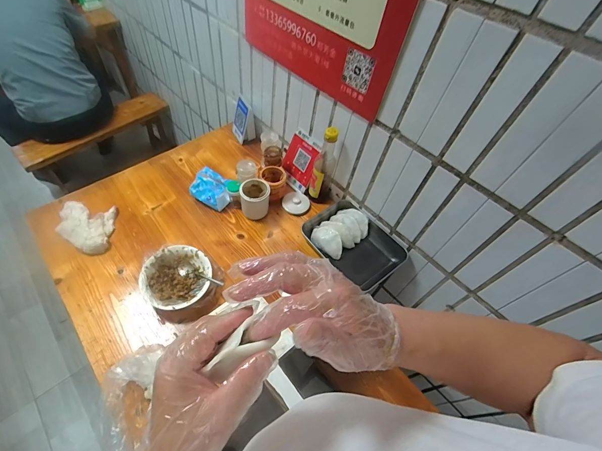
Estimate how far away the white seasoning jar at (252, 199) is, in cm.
89.8
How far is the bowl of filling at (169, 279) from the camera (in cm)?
76.7
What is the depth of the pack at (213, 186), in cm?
93.8
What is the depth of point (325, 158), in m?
0.841
